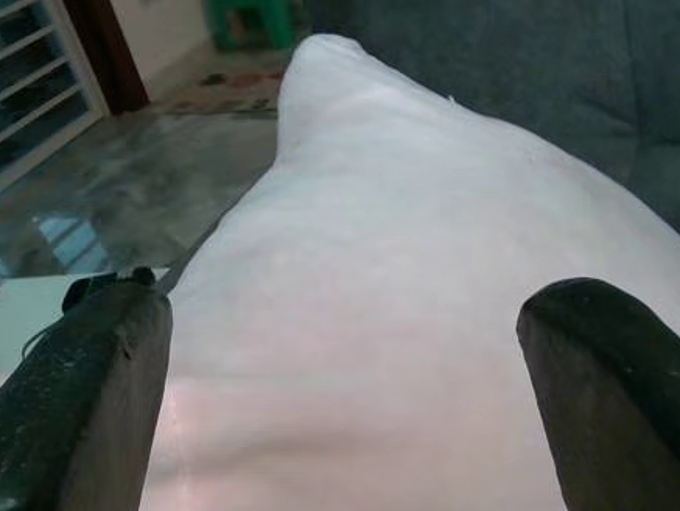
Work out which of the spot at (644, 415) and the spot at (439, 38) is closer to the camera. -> spot at (644, 415)
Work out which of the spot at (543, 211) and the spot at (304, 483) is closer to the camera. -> spot at (304, 483)
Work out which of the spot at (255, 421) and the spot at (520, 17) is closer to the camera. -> spot at (255, 421)
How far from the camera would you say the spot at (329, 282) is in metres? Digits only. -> 0.213
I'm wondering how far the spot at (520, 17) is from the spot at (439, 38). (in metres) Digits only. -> 0.069
